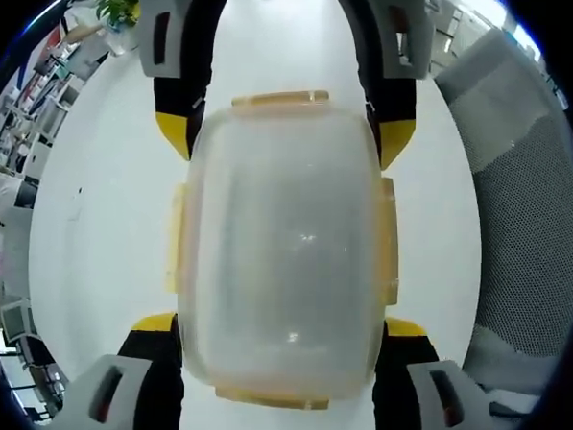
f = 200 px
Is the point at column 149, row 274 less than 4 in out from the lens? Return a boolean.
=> False
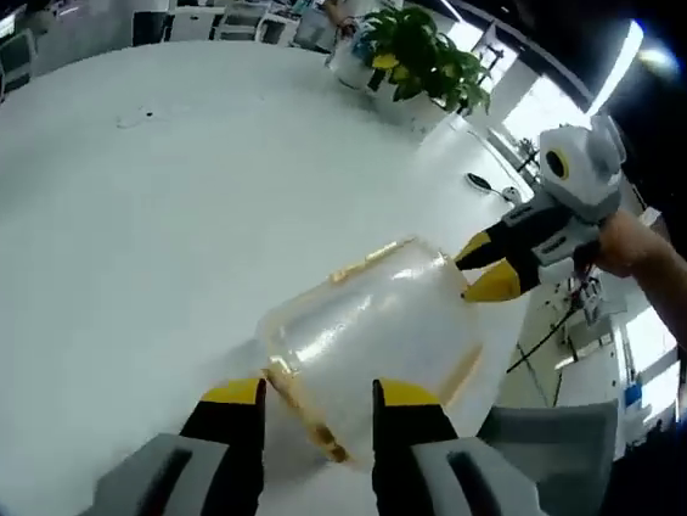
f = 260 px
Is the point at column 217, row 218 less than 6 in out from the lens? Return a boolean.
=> False
